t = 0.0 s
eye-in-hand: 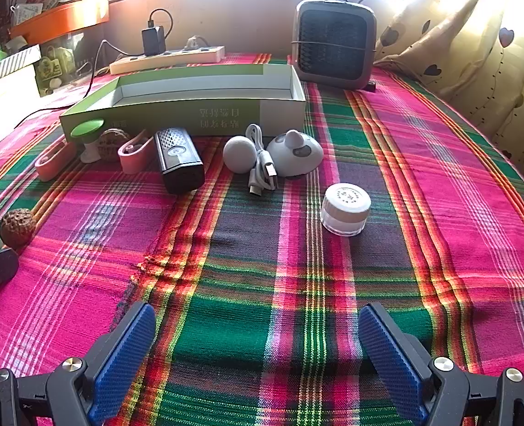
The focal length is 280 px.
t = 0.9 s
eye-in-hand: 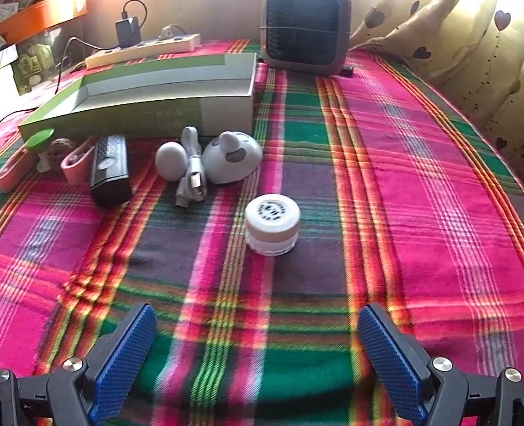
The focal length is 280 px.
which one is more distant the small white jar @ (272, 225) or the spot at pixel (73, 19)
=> the spot at pixel (73, 19)
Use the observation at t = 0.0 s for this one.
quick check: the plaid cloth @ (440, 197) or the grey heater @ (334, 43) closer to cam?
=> the plaid cloth
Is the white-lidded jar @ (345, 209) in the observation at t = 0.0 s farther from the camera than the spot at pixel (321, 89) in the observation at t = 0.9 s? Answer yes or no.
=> no
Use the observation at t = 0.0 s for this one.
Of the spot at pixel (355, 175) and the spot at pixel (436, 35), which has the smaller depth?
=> the spot at pixel (355, 175)
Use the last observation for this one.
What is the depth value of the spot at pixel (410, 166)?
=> 20 cm
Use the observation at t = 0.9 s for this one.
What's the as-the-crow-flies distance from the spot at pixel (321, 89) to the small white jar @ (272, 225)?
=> 24 cm
